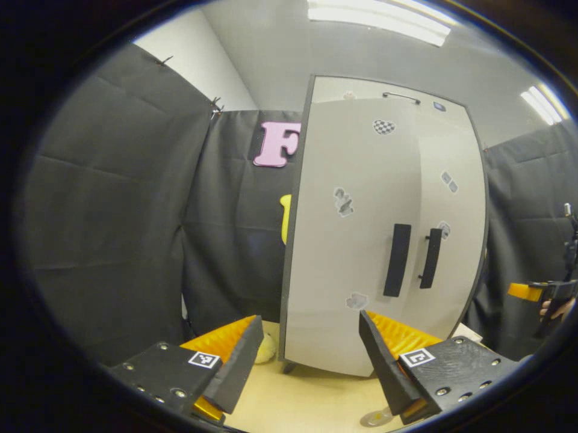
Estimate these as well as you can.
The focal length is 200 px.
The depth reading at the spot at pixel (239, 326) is 11.2 cm.
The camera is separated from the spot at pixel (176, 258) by 81.0 cm.
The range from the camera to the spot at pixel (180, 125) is 80.6 cm.
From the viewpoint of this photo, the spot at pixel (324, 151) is 41.6 cm away.
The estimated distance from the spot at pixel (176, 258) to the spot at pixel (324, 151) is 85.2 cm.
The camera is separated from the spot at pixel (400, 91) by 39.7 cm.
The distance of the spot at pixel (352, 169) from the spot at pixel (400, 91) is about 39.0 cm.
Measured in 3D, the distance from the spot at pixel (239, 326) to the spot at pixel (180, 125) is 109.3 cm.
